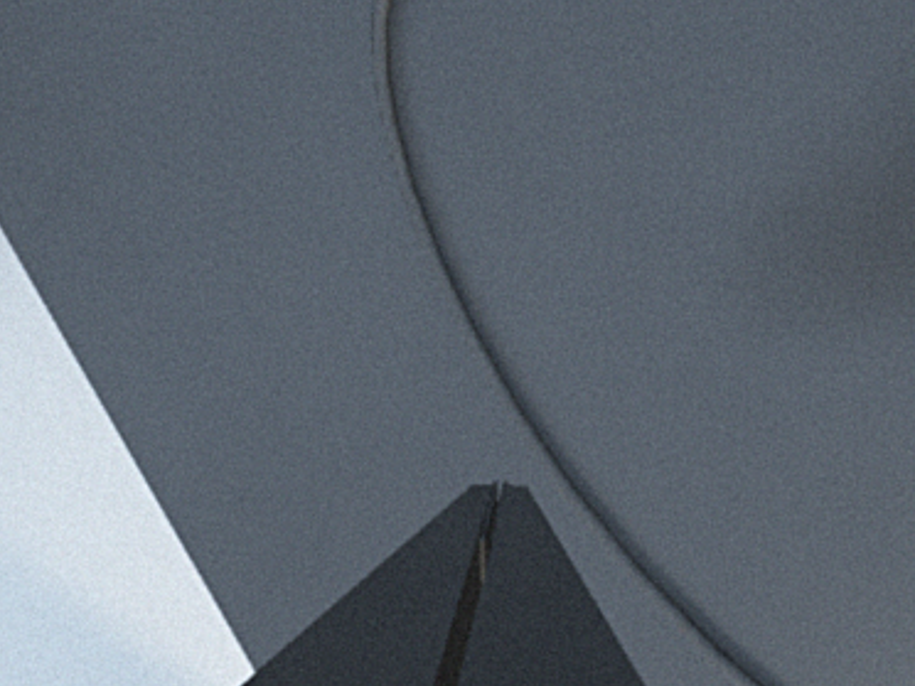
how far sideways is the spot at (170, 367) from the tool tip Approximately 107 mm to the left.
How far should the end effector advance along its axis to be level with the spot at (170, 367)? About 133 mm, forward only.
